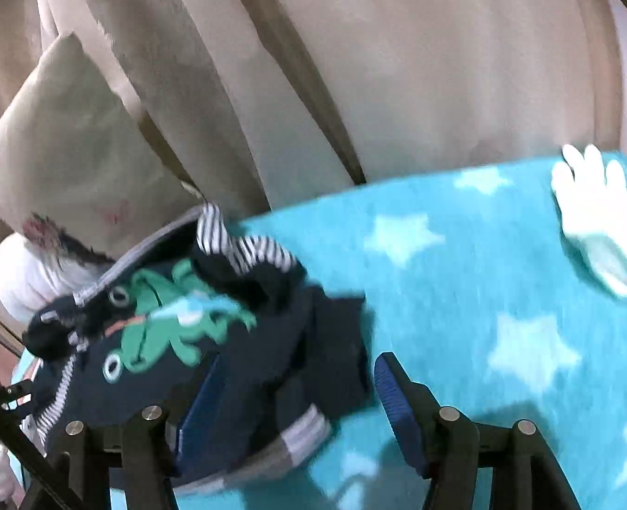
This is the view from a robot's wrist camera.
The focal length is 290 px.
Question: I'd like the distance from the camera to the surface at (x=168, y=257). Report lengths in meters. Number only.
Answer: 0.265

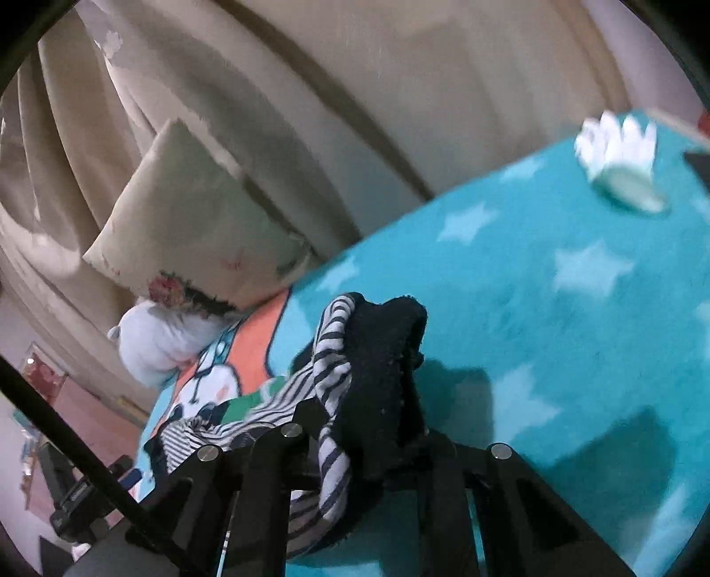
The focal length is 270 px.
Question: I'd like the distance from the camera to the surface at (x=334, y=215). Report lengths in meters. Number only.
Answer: 0.342

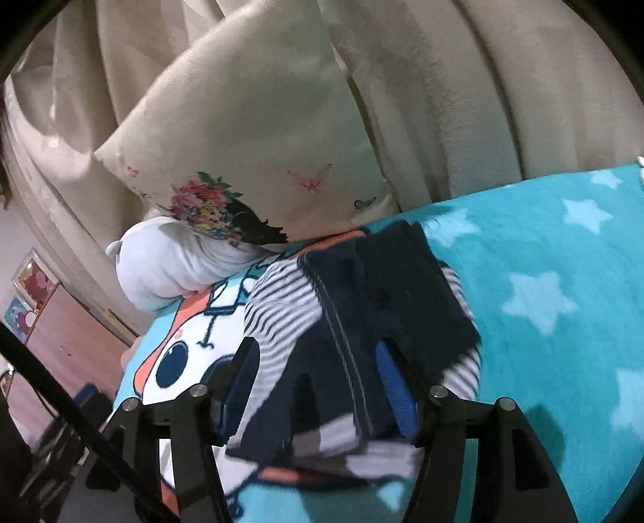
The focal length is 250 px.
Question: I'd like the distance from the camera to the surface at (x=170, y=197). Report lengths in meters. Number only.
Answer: 0.247

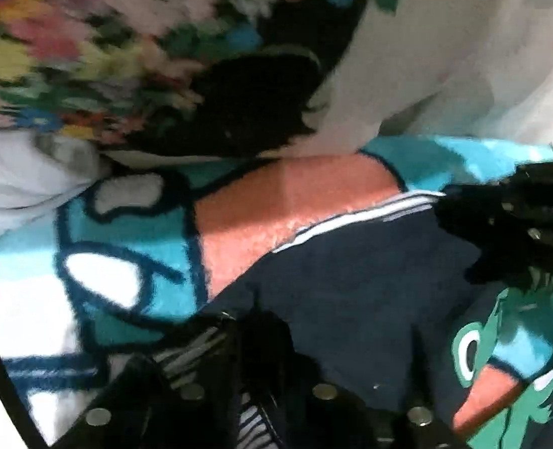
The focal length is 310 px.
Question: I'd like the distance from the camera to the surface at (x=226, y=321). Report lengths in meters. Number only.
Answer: 0.121

